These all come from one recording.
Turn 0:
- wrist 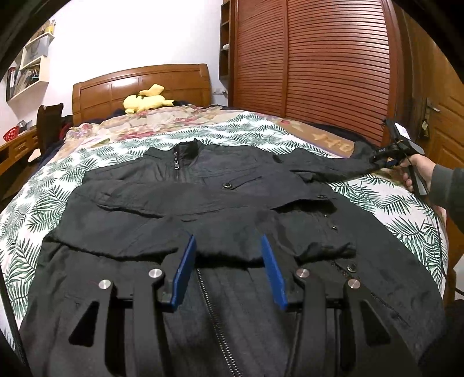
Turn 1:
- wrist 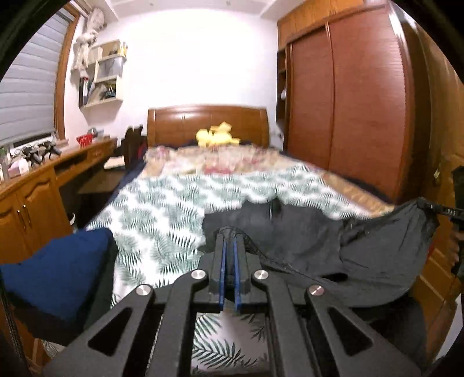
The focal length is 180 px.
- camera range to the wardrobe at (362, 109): 84.3 cm.
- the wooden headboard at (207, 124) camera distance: 191.3 cm.
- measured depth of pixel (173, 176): 107.8 cm.
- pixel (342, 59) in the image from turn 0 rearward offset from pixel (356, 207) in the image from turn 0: 30.2 cm.
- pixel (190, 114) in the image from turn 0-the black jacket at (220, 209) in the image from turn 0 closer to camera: The black jacket at (220, 209) in the image from turn 0.
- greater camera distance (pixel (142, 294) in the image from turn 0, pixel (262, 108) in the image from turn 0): Pixel (262, 108) in the image from turn 0.
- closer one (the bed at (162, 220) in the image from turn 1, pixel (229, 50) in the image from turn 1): The bed at (162, 220) in the image from turn 1.
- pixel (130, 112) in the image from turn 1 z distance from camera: 172.6 cm.
